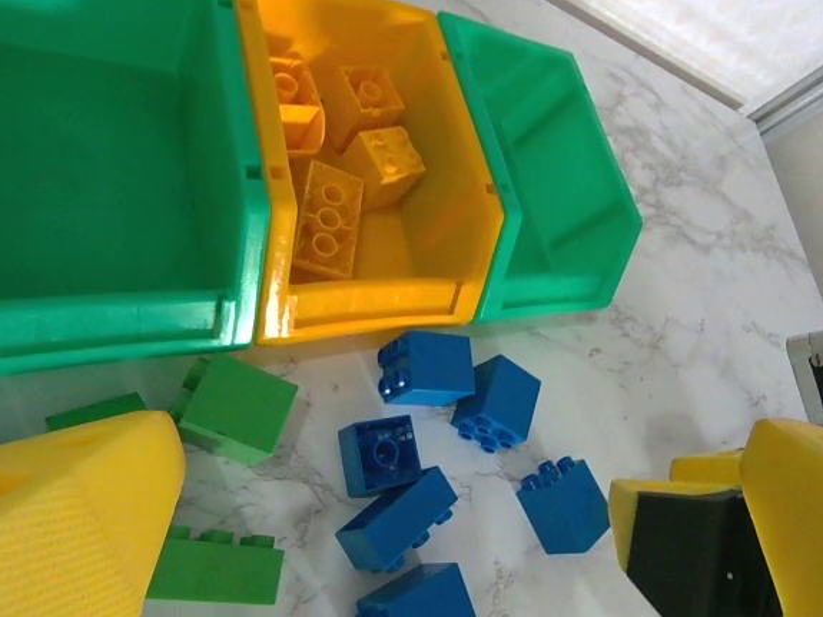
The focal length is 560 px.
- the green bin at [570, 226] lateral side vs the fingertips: right
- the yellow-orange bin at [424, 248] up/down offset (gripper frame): down 80 mm
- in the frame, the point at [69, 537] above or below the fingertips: below
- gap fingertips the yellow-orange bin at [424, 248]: 244 mm
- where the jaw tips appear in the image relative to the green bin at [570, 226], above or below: below
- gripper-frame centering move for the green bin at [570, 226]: right 75 mm; down 98 mm
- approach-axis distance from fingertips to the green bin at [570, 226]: 299 mm
